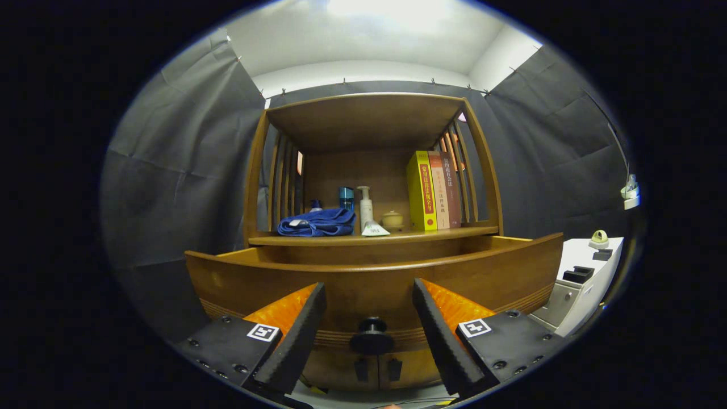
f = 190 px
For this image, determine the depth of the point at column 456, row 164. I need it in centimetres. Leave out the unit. 52.2
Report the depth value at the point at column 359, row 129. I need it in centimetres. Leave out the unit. 55.2
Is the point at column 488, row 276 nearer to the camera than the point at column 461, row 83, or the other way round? point at column 488, row 276
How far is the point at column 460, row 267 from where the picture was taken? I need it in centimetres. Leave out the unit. 17.0
